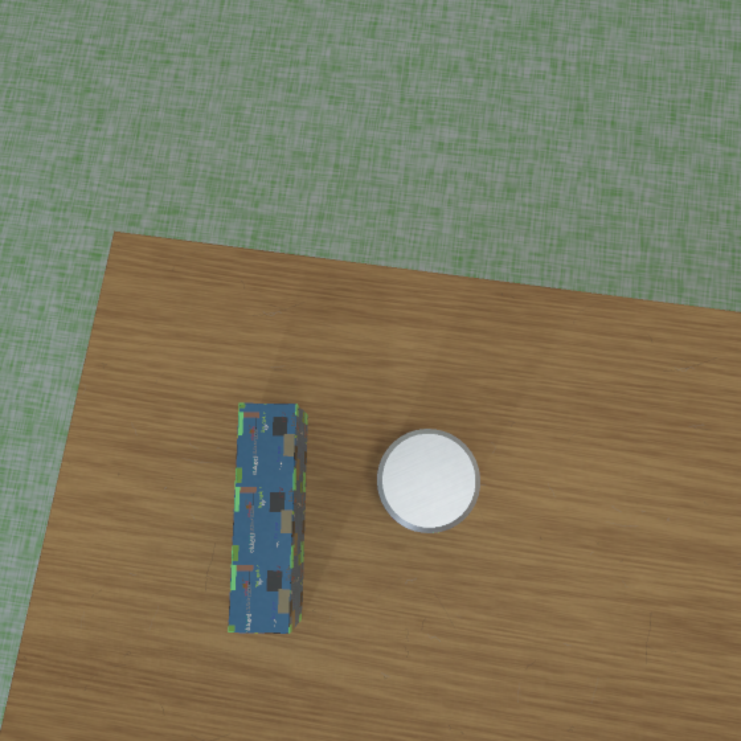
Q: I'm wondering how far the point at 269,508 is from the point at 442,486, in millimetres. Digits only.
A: 136
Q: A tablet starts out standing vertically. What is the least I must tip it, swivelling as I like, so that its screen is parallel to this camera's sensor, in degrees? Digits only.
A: 79
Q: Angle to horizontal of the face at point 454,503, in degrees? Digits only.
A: 0
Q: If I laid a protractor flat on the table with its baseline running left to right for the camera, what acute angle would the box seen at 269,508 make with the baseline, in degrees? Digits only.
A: 89
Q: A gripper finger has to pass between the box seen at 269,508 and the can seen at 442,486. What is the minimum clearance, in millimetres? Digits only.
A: 65
